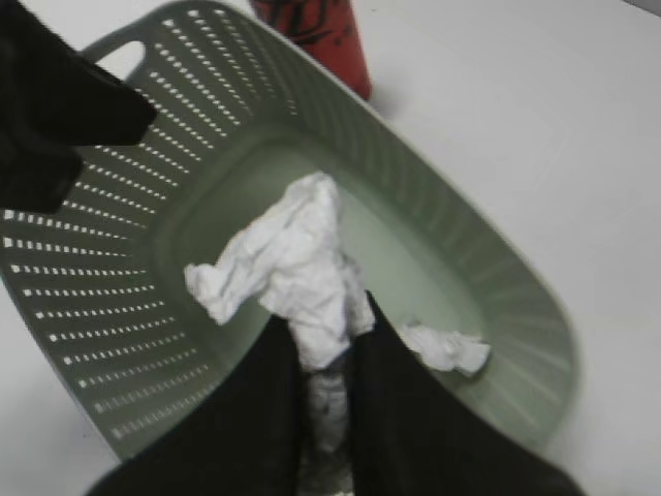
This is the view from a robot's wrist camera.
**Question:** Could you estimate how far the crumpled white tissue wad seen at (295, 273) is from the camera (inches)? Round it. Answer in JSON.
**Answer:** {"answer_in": 4}

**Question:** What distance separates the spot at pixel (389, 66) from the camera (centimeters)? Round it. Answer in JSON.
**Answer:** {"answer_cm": 37}

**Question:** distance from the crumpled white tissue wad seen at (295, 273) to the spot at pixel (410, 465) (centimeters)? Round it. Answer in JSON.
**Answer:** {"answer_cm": 5}

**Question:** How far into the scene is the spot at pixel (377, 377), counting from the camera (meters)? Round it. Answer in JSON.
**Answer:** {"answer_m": 0.08}

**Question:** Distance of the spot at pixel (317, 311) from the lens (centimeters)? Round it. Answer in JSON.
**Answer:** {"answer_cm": 10}

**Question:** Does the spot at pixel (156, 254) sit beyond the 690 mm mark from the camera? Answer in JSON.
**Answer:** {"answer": false}

